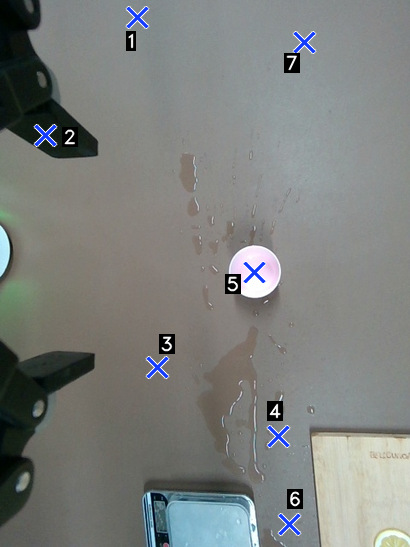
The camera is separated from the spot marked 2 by 12.8 cm.
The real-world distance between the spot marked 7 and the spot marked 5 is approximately 39.9 cm.
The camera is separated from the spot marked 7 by 55.6 cm.
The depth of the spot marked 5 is 55.6 cm.
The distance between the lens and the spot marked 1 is 63.8 cm.
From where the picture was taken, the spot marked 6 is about 54.7 cm away.
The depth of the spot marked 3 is 61.6 cm.
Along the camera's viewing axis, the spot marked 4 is 55.6 cm out.
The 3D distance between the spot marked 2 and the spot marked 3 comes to 53.7 cm.
